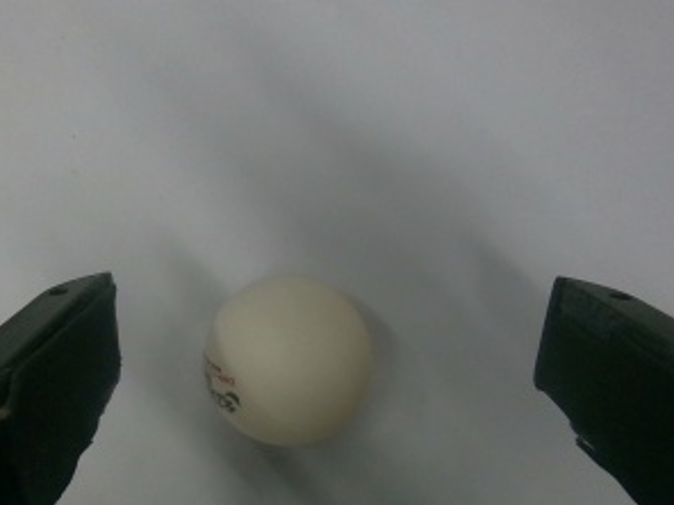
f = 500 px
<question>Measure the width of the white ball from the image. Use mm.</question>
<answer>Around 37 mm across.</answer>
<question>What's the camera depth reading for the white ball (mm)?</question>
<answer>105 mm, roughly.</answer>
